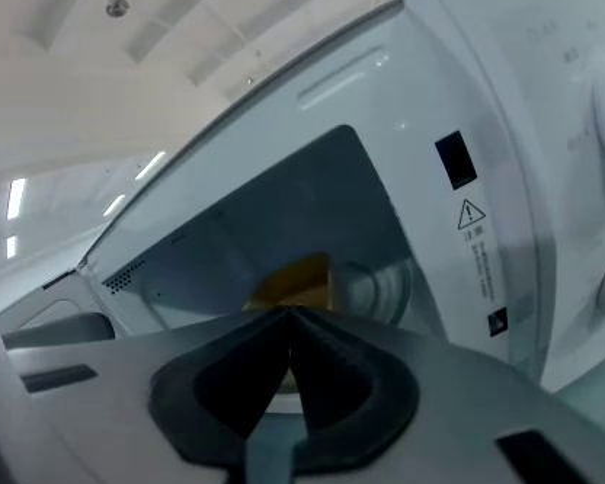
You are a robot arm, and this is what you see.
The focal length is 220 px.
Query: How much distance lies between point (242, 172) and point (191, 151), point to point, in cm? A rough figure will do. Number only.
Result: 3
Query: How far is point (154, 243) located from point (349, 87), in cm? A rough figure will do. Number only.
Result: 15
Query: In terms of depth, which comes first from the camera: point (242, 172) or point (349, 87)?
Result: point (349, 87)
Query: Verify: point (154, 243) has smaller depth from the camera than point (377, 67). Return a boolean.
Result: false
